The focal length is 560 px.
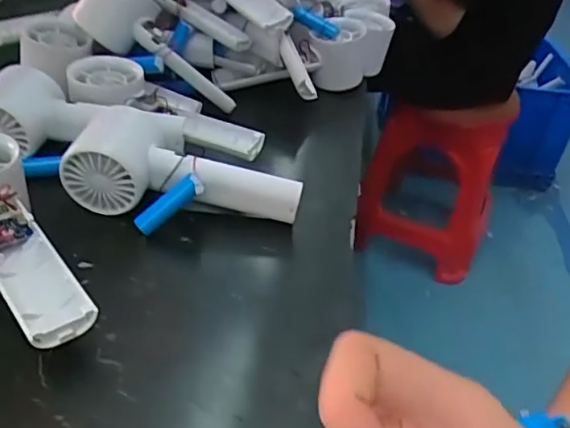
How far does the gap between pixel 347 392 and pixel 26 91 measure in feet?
1.126

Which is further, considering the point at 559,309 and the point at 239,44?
the point at 559,309

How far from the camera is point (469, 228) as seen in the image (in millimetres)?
1483

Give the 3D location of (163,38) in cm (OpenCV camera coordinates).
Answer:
(-10.7, -15.5, 49.4)

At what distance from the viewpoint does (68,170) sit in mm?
362

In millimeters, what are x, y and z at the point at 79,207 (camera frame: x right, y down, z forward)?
(-139, -5, 378)

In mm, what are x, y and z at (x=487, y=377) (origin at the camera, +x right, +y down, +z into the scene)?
(739, 598, 2045)

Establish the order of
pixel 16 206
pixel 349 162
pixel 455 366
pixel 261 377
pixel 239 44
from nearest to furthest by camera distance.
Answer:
pixel 261 377
pixel 16 206
pixel 239 44
pixel 349 162
pixel 455 366

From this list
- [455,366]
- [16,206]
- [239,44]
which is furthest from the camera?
[455,366]

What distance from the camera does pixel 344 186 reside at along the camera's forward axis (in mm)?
634

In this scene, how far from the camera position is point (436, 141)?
1.239 m

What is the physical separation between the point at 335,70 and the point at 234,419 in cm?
41.3

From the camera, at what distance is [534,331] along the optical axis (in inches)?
82.45

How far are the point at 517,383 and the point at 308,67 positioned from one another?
189.5cm

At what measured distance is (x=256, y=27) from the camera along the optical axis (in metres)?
0.502

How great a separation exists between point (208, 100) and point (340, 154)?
0.154m

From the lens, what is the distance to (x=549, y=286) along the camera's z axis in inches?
82.45

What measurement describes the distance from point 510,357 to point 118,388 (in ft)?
6.789

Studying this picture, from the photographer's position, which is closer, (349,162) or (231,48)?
(231,48)

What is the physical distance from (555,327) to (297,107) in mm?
1921

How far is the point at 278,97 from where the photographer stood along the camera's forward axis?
1.867ft

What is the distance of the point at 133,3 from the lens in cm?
46.3

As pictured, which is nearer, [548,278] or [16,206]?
[16,206]
